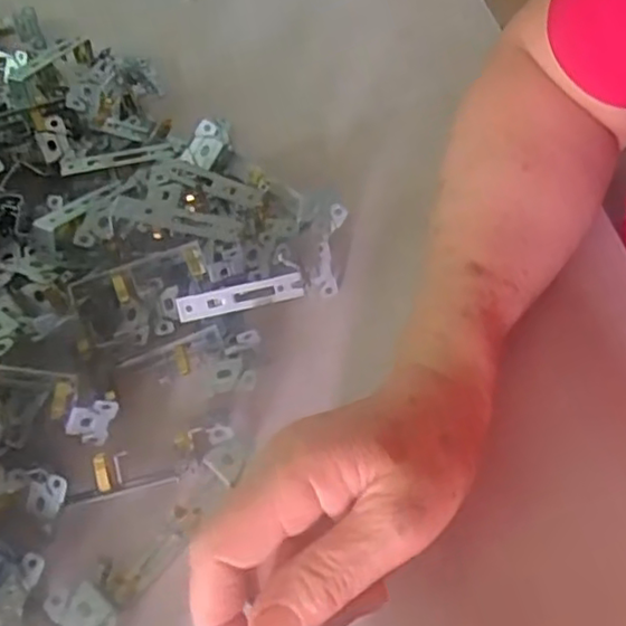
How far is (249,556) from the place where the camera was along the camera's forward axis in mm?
270

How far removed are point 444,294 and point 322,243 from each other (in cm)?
9.4

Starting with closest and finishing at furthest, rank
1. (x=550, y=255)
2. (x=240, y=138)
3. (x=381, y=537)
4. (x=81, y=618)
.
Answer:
1. (x=381, y=537)
2. (x=81, y=618)
3. (x=550, y=255)
4. (x=240, y=138)

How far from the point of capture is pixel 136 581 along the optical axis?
1.153 feet

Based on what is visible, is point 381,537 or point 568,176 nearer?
point 381,537

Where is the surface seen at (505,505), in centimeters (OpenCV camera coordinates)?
(9.4, 9.3, 34.6)

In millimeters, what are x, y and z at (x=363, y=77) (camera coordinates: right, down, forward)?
(37, -171, 495)

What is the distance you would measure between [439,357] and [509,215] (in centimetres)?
8.6

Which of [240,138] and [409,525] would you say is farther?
[240,138]

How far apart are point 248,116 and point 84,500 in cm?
27.1

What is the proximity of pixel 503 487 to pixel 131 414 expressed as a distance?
194 millimetres

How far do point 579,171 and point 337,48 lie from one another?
0.22 meters

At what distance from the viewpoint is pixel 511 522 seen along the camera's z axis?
34.2 centimetres

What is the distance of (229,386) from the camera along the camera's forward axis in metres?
0.37

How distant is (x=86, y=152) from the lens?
46.5cm

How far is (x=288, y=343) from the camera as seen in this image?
0.41m

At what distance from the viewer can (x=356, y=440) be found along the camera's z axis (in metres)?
0.28

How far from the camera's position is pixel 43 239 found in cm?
38.8

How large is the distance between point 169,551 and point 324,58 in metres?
0.34

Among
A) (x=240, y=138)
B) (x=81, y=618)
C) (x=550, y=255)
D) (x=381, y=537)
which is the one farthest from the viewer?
(x=240, y=138)

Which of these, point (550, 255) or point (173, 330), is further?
point (173, 330)

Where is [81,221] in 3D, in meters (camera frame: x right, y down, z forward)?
(-0.128, -0.052, 0.400)

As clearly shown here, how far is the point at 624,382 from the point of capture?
0.36 meters
